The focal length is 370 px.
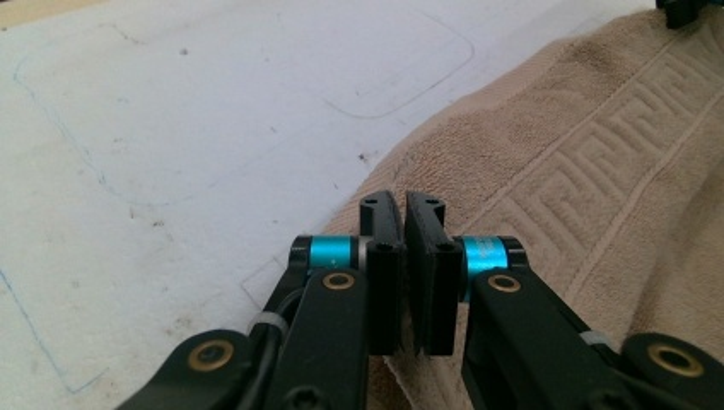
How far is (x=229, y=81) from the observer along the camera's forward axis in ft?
0.812

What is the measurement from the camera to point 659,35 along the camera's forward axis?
239 mm

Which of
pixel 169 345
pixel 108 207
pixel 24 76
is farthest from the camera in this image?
pixel 24 76

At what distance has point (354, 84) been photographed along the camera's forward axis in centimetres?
25.8

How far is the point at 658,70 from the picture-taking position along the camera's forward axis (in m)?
0.226

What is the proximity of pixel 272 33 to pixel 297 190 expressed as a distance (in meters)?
0.153

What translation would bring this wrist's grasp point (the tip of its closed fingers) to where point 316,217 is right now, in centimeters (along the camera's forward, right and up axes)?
(7.9, -3.3, 0.1)

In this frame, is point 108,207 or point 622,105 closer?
point 108,207

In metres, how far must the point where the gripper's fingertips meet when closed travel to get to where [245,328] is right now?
0.086

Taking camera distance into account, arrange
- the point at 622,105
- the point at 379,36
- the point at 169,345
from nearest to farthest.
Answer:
the point at 169,345 < the point at 622,105 < the point at 379,36

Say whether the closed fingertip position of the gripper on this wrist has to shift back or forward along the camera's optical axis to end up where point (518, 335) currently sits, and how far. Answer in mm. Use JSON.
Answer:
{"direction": "back", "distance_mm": 56}

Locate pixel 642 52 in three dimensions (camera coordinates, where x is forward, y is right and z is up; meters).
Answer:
(0.231, 0.176, 0.096)

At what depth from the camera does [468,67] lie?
0.286 meters

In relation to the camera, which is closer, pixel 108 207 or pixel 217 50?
pixel 108 207

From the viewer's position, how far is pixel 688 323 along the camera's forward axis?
0.174 meters

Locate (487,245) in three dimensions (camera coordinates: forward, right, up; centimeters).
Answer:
(8.5, 2.9, -0.9)

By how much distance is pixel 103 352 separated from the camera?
5.75 inches

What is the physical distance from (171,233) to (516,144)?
0.177 meters

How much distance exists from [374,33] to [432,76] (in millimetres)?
66

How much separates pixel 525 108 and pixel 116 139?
23.1 cm

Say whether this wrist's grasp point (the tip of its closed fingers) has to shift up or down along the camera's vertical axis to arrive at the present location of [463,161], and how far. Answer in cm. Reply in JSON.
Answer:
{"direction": "up", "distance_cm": 2.9}

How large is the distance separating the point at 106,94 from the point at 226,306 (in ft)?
0.542

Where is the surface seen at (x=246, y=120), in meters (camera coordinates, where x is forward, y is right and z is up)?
(0.228, -0.071, 0.052)

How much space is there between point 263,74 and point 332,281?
220 millimetres

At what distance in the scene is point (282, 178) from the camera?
205mm

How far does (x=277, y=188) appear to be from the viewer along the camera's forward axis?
201mm
